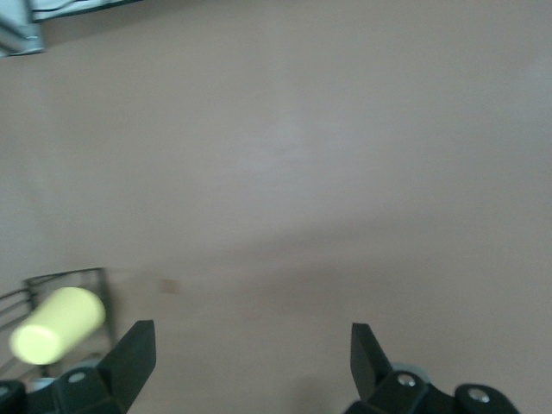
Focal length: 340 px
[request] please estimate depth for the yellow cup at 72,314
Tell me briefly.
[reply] Measured from the camera, the yellow cup at 72,314 is 17.7 inches away.
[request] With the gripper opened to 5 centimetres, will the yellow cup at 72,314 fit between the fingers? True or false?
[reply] false
